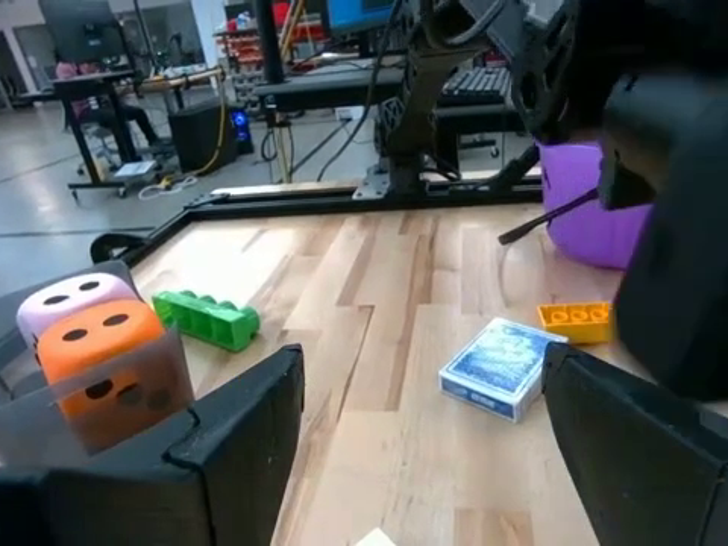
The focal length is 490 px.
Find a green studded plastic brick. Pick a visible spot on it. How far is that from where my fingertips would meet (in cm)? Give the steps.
Where the fingertips would meet: pixel (427, 363), depth ~ 11.0 cm
Green studded plastic brick: pixel (207, 319), depth ~ 46.9 cm
Ahead = object depth - fingertip depth = 46.9 - 11.0 = 35.9 cm
Right of the fingertips ~ -17.7 cm
Down from the fingertips ~ 2.1 cm
Distance = sqrt(ahead**2 + right**2 + down**2) = sqrt(35.9**2 + (-17.7)**2 + 2.1**2) = 40.1 cm
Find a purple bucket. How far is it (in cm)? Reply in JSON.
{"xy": [595, 234], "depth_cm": 49.4}
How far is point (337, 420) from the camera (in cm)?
36.6
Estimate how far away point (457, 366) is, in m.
0.38
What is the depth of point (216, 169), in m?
4.58
